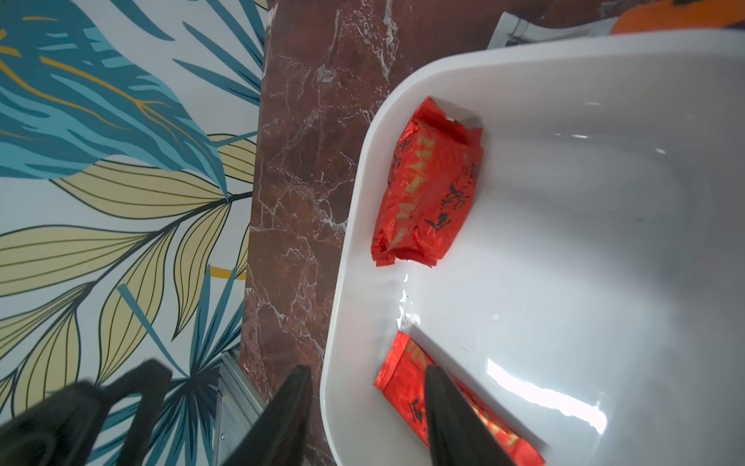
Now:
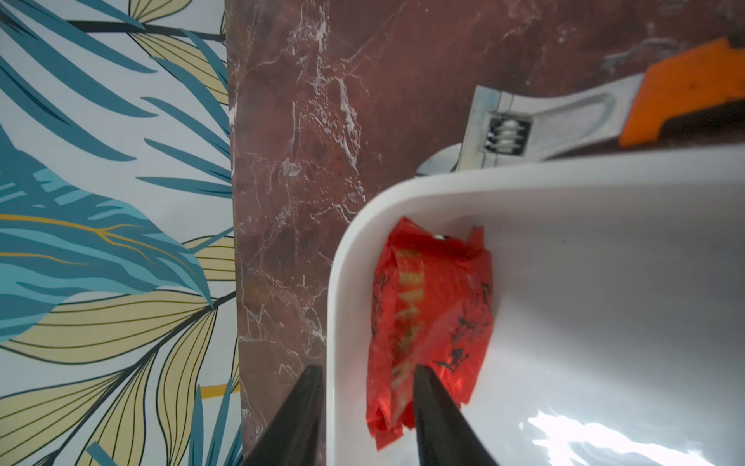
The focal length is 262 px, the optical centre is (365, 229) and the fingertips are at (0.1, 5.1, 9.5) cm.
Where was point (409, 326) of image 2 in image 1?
[417, 176]
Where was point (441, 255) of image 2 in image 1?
[449, 134]
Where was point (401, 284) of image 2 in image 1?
[418, 144]
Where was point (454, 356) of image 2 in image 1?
[440, 219]
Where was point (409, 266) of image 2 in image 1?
[425, 133]
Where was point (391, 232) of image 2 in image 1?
[417, 110]
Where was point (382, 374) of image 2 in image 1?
[390, 210]
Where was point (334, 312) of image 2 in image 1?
[364, 166]
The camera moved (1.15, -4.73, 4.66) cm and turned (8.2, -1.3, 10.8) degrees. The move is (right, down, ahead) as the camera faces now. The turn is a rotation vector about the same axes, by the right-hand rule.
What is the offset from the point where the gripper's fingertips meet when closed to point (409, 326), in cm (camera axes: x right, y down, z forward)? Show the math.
In image 1: (417, 176)
Lens distortion: small, but non-square pixels can throw off triangulation
Estimated depth: about 10.2 cm
Right of the camera: about 1.7 cm
Down from the camera: about 3.5 cm
Offset = (right, down, depth) - fingertips = (1.7, 3.5, 10.2) - (0.1, 5.1, 9.5) = (1.6, -1.6, 0.7) cm
Between the fingers? maybe
